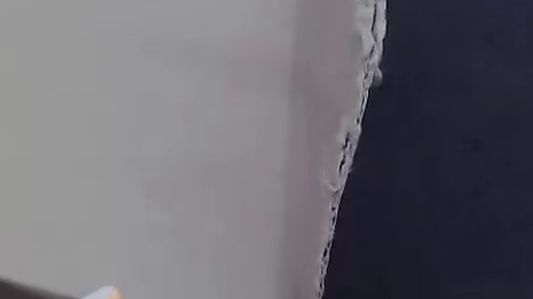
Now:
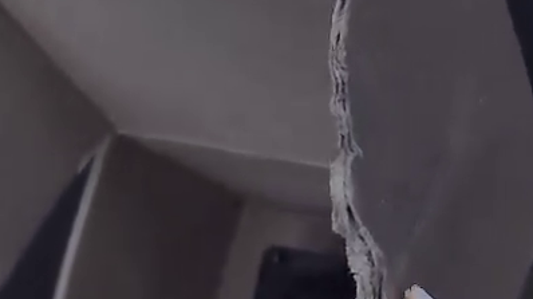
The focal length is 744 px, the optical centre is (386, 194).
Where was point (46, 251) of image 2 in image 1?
out of view
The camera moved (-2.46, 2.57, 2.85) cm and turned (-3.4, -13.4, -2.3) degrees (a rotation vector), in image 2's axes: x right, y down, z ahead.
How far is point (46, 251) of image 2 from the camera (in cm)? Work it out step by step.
In image 1: out of view, so can't triangulate
Depth ≈ 39.2 cm
